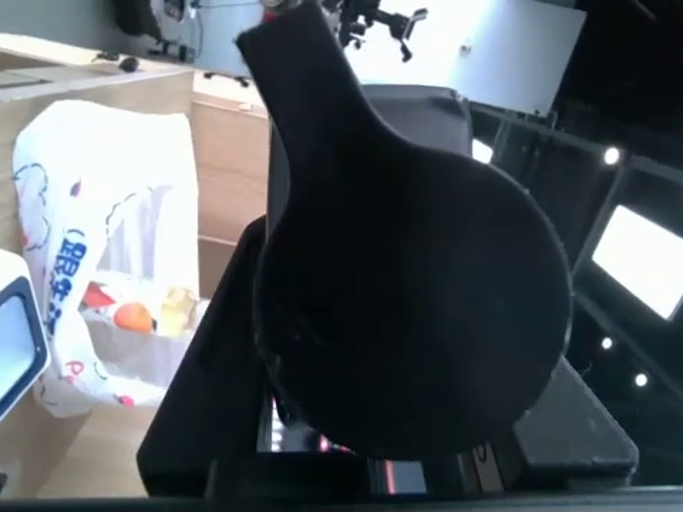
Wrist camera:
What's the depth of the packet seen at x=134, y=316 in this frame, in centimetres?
Its depth is about 49 centimetres.

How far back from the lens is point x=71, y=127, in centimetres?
Looks like 40 centimetres.

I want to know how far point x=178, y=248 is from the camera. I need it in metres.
Maybe 0.56 metres.

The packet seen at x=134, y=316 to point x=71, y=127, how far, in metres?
Just about 0.20 metres.

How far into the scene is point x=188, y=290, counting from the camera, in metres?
About 0.57 metres.

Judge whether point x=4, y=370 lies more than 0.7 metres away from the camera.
No

